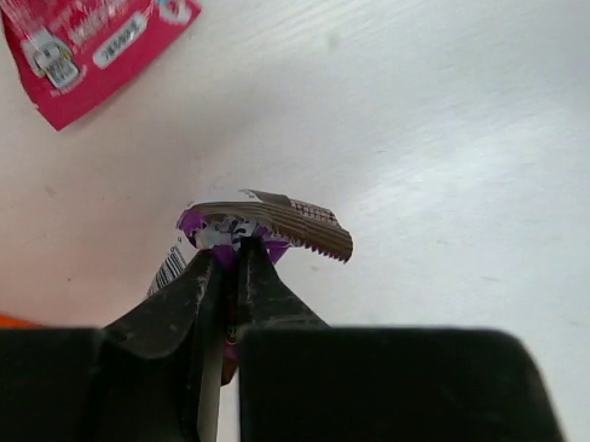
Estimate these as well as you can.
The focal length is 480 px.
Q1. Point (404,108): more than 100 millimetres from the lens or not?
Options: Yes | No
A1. Yes

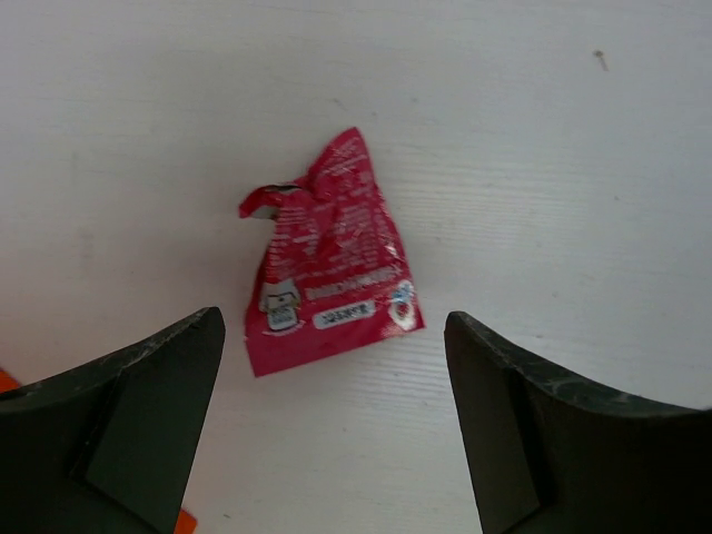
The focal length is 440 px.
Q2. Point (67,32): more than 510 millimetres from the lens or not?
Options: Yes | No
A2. No

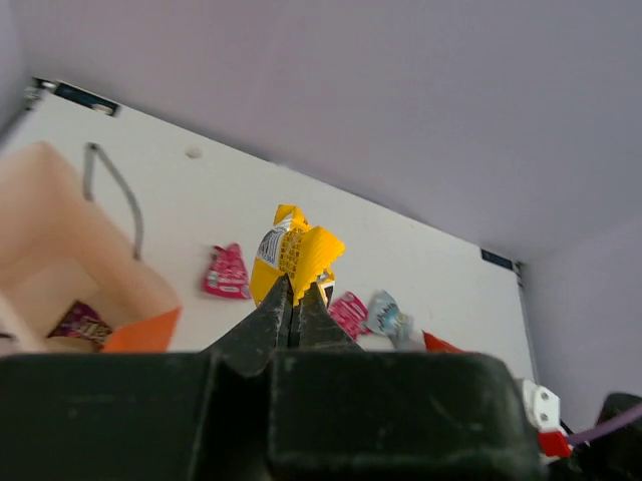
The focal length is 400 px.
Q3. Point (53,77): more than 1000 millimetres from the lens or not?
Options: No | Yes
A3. No

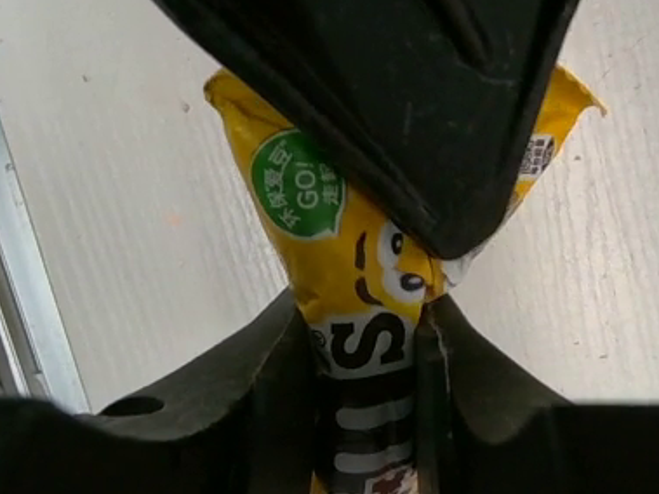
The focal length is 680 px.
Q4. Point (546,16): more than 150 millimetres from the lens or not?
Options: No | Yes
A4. No

